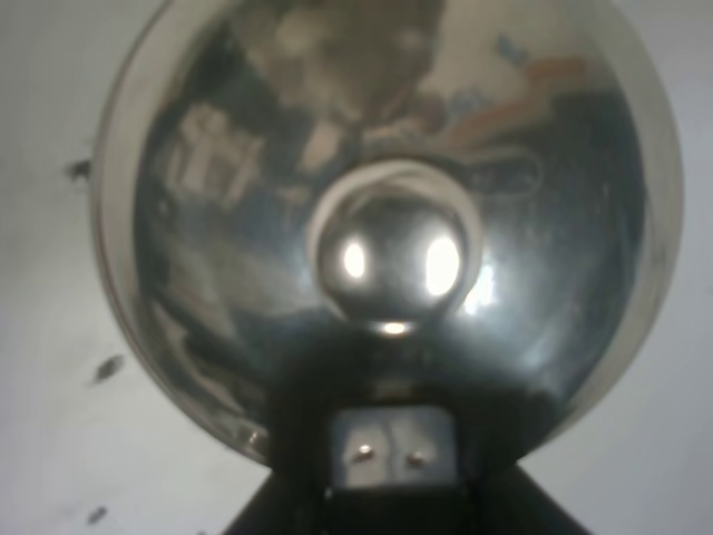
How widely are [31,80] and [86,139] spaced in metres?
0.02

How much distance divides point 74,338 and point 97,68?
0.10 m

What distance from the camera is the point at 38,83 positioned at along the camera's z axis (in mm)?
169

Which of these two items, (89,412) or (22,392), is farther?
(89,412)

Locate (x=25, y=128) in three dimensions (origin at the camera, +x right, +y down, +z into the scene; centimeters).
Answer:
(-8.4, -3.6, 17.3)

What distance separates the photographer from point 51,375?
23.3cm

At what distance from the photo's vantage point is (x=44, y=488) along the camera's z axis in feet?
0.87

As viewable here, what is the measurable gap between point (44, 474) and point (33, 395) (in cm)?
4.7

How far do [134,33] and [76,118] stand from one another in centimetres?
2.7

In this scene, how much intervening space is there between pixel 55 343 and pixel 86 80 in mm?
93

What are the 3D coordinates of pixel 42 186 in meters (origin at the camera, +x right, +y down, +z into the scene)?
(-0.086, -0.023, 0.187)

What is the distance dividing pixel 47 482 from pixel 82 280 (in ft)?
0.32

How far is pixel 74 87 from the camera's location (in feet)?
0.58

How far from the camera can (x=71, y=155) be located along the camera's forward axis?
188 mm

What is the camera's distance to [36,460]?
25.3cm

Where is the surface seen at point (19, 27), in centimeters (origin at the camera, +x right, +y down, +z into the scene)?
(-7.8, -5.7, 15.7)

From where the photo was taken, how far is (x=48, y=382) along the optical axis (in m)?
0.23

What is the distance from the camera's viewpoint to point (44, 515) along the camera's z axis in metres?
0.28

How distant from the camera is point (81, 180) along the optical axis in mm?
194
